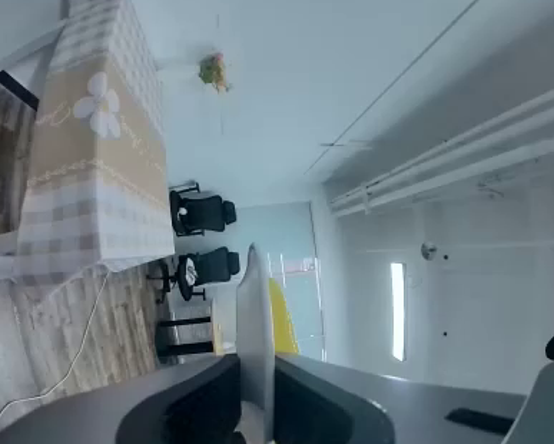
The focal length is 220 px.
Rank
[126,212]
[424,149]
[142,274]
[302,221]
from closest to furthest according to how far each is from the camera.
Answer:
1. [126,212]
2. [142,274]
3. [424,149]
4. [302,221]

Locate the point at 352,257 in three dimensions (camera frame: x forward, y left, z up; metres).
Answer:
(3.374, -1.221, -0.541)

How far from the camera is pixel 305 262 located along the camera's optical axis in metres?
3.23

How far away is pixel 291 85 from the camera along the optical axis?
48.32 inches

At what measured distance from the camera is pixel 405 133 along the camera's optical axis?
207.8 centimetres

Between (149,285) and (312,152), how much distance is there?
2.33 metres

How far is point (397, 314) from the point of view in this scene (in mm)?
2218

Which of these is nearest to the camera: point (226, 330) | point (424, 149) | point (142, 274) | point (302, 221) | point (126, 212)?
point (126, 212)

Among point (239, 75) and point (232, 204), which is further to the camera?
point (232, 204)

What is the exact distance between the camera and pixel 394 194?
87.11 inches

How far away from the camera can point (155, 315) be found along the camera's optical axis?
2.11 meters

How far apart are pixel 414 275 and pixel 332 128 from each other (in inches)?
85.49

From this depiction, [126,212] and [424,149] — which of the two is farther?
[424,149]

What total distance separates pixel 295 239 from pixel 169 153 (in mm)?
2139

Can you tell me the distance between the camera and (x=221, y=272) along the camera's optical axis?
2.79 metres

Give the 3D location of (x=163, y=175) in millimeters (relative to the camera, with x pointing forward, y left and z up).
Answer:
(893, 505, 223)

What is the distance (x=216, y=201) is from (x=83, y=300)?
81.95 inches

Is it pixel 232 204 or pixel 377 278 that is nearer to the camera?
pixel 232 204

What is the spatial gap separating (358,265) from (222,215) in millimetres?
2261

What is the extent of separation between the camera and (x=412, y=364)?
8.258 ft

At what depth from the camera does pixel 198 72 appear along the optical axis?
90.9 centimetres

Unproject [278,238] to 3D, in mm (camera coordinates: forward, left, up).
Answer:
(3188, -24, -242)

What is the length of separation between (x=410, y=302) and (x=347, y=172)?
1.99 metres
